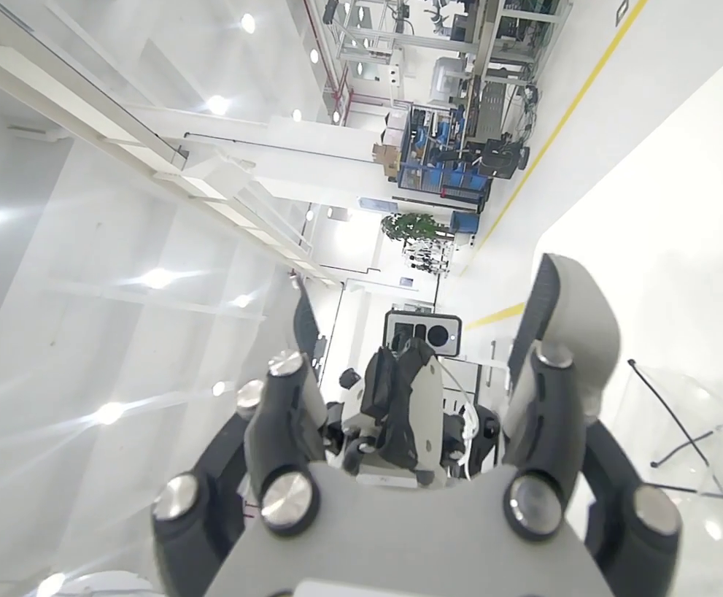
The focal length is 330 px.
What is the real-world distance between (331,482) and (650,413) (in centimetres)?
34.2

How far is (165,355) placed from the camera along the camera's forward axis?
5.556 metres

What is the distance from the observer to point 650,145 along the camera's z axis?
0.321m

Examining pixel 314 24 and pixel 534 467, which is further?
pixel 314 24

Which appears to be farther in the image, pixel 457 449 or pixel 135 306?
pixel 135 306

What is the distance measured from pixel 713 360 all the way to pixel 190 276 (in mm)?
6408

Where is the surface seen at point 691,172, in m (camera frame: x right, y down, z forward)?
(0.316, -0.120, 0.254)

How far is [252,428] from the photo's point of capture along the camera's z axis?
0.082 metres

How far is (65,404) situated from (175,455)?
1.827 meters

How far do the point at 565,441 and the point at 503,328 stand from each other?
3.479 m

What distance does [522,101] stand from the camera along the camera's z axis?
339.4 centimetres

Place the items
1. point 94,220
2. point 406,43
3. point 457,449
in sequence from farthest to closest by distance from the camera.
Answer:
point 94,220 > point 406,43 > point 457,449

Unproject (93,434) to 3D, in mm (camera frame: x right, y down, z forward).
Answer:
(-3200, 1624, 4777)

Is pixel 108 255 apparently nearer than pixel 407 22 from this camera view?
No

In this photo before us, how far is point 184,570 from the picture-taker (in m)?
0.071

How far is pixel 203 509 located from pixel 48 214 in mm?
5525

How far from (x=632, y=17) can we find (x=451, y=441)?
250.7cm

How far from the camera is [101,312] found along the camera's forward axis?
4782 millimetres

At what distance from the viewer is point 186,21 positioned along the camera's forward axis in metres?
4.762

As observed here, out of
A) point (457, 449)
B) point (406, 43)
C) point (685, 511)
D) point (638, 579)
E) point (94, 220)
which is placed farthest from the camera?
point (94, 220)

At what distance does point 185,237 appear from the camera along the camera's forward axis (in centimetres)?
573.8

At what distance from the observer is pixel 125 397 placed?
508.2 centimetres

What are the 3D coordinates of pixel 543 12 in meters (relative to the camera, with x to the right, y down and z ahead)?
(1.751, -2.757, 2.649)
